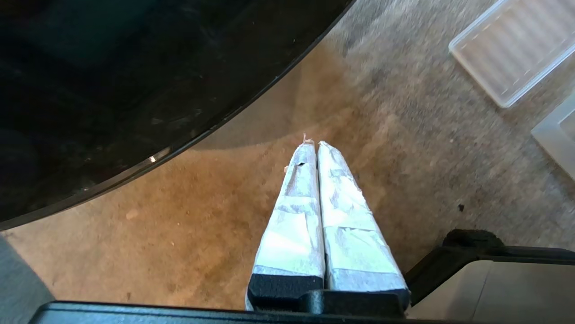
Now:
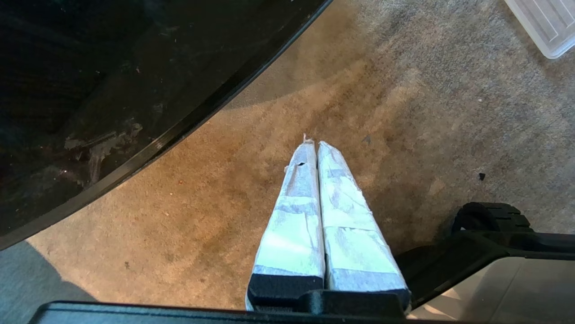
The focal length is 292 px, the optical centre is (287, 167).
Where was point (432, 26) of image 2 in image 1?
[405, 81]
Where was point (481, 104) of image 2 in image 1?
[453, 144]
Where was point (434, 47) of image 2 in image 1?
[409, 97]
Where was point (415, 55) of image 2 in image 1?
[394, 104]
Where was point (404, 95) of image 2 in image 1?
[386, 136]
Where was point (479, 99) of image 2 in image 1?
[451, 140]
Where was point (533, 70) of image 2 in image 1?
[492, 116]
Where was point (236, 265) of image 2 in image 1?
[235, 296]
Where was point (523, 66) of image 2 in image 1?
[483, 113]
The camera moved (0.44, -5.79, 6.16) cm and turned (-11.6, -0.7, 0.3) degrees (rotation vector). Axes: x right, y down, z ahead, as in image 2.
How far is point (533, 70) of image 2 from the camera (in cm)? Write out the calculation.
Match in image 1: (492, 116)
Lens distortion: small
Without the rotation = (492, 116) rotated by (11.6, 0.7, -0.3) degrees = (509, 50)
Disparity in x = 509 - 533 = -24 px
Pixels from centre = 509 - 287 = 222 px
Depth = (focal length · move right - pixels from centre · move ahead) / disparity = (292 · 0.44 - 222 · 6.16) / (-24) = (128.48 - 1367.52) / (-24) = -1239.04 / (-24) = 51.6 cm
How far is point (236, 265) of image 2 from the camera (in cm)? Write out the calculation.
Match in image 1: (235, 296)
Lens distortion: small
Without the rotation = (235, 296) rotated by (11.6, 0.7, -0.3) degrees = (242, 230)
Disparity in y = 230 - 265 = -35 px
Pixels from centre = 230 - 167 = 63 px
Depth = (focal length · move down - pixels from centre · move ahead) / disparity = (292 · (-5.79) - 63 · 6.16) / (-35) = (-1690.68 - 388.08) / (-35) = -2078.76 / (-35) = 59.4 cm
